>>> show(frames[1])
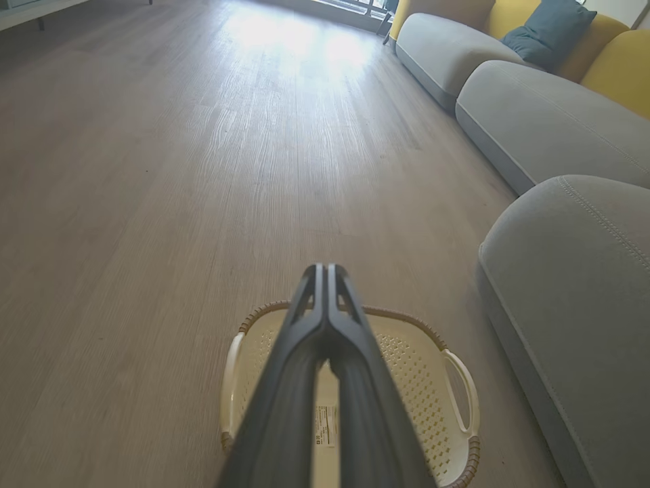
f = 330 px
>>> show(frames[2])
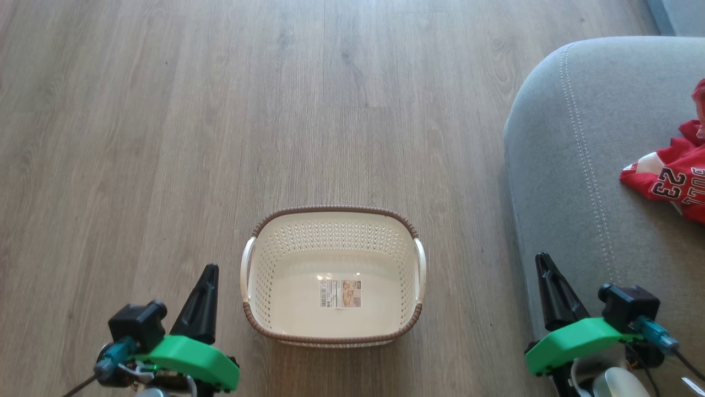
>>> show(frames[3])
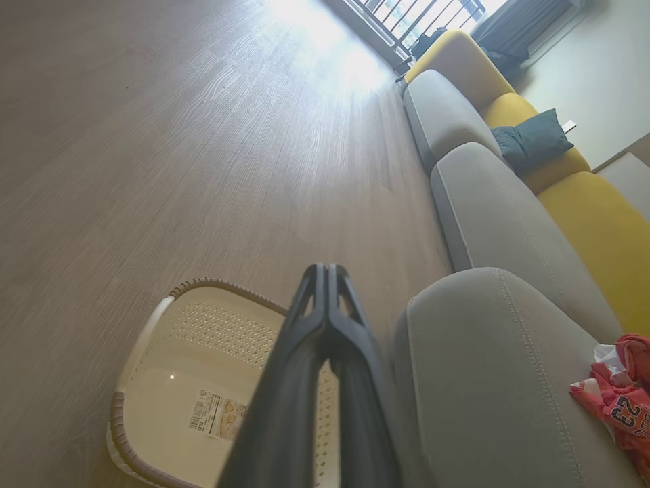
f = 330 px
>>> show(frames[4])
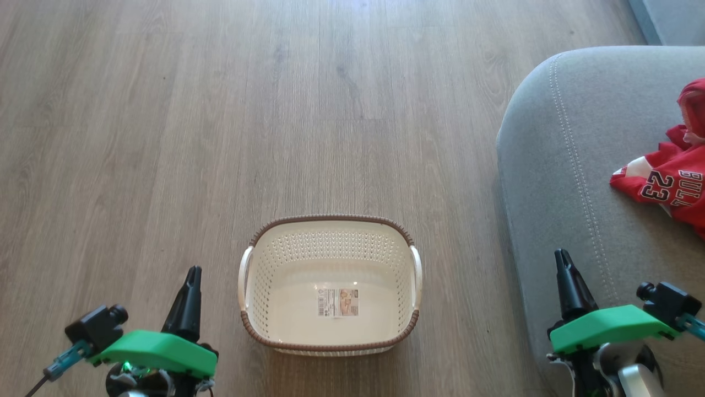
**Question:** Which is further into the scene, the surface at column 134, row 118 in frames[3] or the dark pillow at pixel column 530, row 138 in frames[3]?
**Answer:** dark pillow at pixel column 530, row 138 in frames[3]

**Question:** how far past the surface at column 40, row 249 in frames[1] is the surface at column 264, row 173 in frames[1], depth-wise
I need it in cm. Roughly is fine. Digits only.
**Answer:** 32

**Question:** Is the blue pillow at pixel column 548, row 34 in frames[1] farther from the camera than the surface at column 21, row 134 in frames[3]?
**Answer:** Yes

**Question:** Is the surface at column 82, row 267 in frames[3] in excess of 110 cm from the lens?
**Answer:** No

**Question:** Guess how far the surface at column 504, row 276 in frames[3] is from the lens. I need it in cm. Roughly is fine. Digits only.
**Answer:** 64

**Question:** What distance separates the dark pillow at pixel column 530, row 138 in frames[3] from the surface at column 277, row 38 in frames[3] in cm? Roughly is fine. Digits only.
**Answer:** 139

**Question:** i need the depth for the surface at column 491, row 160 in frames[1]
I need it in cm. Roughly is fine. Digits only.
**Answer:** 129

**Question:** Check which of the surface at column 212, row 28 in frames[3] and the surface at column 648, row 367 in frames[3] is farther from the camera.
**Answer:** surface at column 212, row 28 in frames[3]

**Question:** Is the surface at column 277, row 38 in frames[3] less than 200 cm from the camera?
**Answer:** Yes

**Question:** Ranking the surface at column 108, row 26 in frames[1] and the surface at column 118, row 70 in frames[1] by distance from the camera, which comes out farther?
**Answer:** surface at column 108, row 26 in frames[1]

